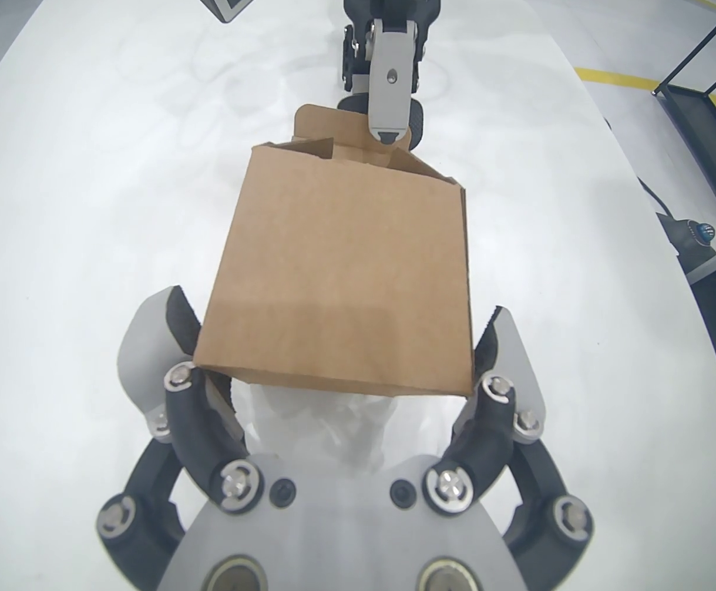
lens-to-carton seen at 345,274 distance:
9.0 centimetres
range to point 277,393:
15.0 centimetres
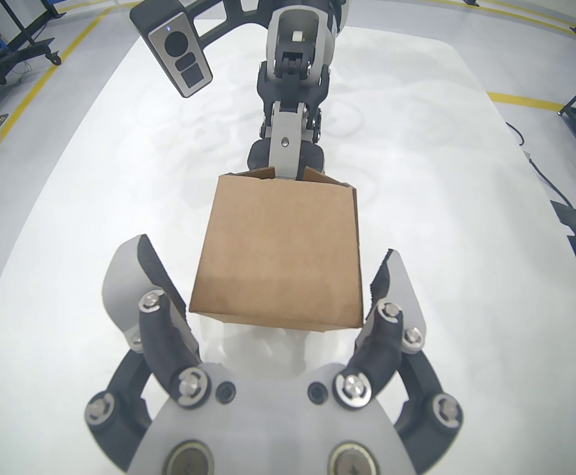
lens-to-white table seen at 80,190 distance:
22.1 centimetres
range to point 120,103:
28.0 centimetres
